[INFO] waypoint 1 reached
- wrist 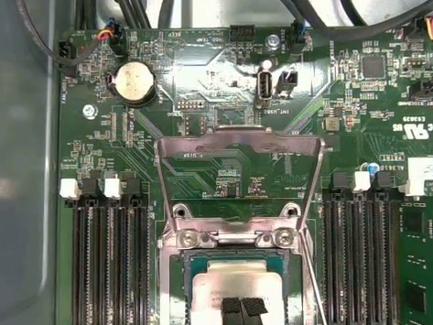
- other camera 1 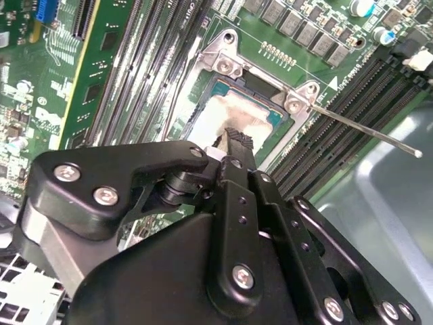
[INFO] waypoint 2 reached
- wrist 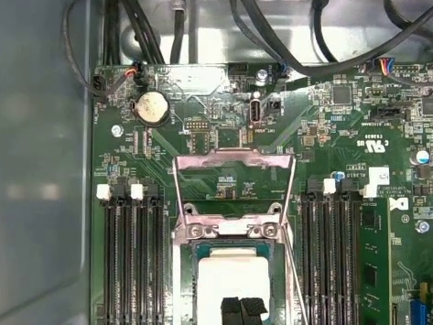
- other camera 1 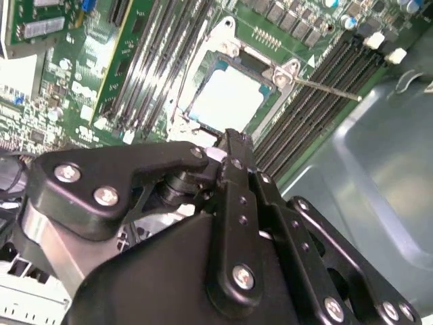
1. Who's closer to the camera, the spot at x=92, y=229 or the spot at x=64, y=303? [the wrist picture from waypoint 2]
The spot at x=64, y=303.
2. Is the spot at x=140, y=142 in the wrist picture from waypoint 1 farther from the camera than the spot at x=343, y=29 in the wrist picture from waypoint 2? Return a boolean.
False
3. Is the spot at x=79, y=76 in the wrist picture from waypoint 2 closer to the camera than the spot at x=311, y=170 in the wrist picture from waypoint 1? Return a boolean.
False
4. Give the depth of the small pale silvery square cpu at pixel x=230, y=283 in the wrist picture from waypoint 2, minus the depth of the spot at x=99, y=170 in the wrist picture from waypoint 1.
33 millimeters.
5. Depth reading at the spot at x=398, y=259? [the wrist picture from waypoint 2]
226 millimeters.
